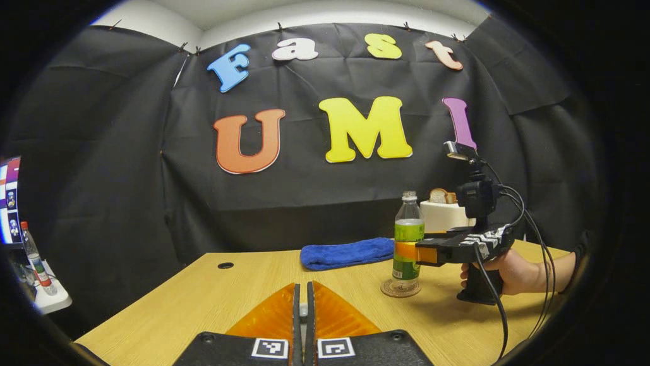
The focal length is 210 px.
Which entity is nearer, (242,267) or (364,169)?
(242,267)

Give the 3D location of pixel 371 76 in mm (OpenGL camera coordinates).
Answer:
(216, 535, -765)

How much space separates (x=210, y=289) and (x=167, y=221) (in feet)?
1.680

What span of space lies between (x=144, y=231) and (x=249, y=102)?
74.8 cm

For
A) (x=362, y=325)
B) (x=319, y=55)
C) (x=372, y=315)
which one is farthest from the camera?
(x=319, y=55)

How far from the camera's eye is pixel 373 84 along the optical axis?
2.490 ft

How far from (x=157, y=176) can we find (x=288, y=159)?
58.2 cm

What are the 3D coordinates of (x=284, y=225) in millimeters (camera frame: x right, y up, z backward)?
(-142, -172, -686)

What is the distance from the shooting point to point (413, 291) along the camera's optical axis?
31.3 cm

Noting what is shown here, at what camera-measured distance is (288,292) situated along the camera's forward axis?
0.396 ft

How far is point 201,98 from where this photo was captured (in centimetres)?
75.0

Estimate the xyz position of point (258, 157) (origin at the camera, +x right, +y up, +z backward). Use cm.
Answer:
(-24.8, 11.1, -72.1)

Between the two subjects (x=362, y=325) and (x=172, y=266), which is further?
(x=172, y=266)

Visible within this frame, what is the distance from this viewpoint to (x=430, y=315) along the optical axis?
0.752ft

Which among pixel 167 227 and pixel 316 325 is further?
pixel 167 227

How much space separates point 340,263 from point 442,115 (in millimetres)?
783

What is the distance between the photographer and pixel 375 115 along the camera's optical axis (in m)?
0.737

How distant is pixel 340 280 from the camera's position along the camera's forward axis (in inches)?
16.35

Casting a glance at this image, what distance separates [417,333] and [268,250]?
2.000 feet

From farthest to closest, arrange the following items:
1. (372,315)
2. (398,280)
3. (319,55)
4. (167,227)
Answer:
(319,55) > (167,227) > (398,280) > (372,315)

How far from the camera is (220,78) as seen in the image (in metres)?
0.781

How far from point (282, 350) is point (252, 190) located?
0.693m

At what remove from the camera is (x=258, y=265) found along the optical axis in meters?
0.527
